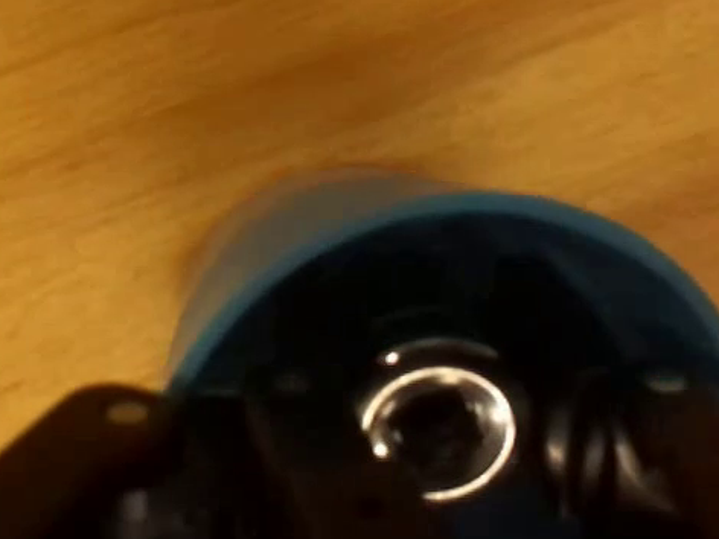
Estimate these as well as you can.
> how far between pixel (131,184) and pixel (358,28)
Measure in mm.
50 millimeters
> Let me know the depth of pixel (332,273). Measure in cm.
16.9 centimeters
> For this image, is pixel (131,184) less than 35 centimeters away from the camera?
yes
